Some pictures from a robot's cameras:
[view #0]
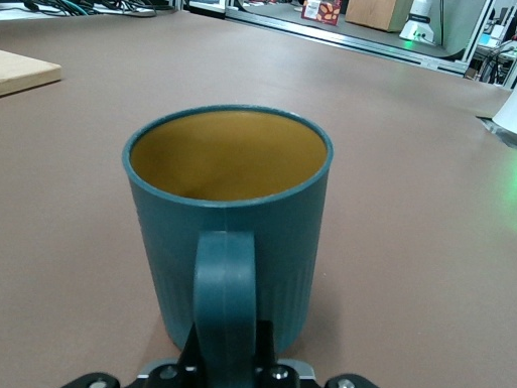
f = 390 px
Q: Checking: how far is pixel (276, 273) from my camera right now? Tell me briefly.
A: Approximately 145 millimeters.
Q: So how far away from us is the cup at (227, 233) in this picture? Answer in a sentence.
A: The cup at (227, 233) sits about 128 millimeters away.
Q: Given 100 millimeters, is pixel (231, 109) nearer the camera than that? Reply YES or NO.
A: NO
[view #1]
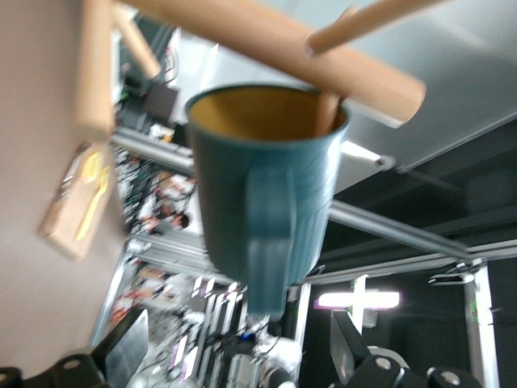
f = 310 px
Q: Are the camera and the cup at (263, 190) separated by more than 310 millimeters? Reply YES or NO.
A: NO
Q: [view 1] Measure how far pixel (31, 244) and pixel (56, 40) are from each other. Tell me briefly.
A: 312 millimeters
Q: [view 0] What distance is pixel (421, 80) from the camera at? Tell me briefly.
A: About 1077 millimeters from the camera.
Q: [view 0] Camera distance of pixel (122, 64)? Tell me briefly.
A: Approximately 623 millimeters.
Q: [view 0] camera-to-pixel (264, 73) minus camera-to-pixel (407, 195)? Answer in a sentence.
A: Pixel (264, 73) is 374 millimeters farther back.
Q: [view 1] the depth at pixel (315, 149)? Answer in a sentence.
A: That's 138 millimeters.
